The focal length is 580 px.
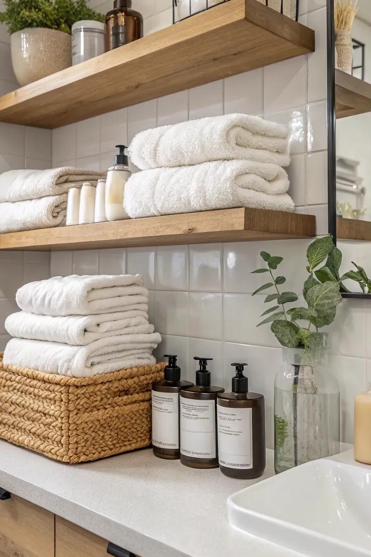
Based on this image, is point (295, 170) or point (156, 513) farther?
point (295, 170)

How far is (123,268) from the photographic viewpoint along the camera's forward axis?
5.48 feet

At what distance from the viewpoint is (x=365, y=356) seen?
114 cm

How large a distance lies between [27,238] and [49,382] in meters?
0.44

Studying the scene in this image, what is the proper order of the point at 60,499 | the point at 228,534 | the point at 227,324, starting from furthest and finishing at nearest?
the point at 227,324 > the point at 60,499 > the point at 228,534

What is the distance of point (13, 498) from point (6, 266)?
77cm

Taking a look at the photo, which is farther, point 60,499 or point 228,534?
point 60,499

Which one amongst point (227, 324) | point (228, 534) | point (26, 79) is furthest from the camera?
point (26, 79)

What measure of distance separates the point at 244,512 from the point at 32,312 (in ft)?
2.63

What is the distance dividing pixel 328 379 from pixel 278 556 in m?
0.39

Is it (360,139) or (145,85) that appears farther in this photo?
(145,85)

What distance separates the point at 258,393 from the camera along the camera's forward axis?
125 cm

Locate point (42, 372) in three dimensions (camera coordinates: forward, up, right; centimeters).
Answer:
(133, -22, -33)

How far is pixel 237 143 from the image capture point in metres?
1.09

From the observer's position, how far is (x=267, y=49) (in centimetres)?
121

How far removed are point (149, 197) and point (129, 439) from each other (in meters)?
0.57

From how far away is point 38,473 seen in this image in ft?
3.98

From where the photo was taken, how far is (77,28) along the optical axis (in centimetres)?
156

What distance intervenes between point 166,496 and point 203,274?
0.56 metres

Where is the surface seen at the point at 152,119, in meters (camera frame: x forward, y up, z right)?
(1.57, 0.43, -0.09)

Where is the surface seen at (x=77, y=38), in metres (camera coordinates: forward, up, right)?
(1.55, 0.65, -0.29)

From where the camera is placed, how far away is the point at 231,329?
1377 mm

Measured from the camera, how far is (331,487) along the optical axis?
103 cm
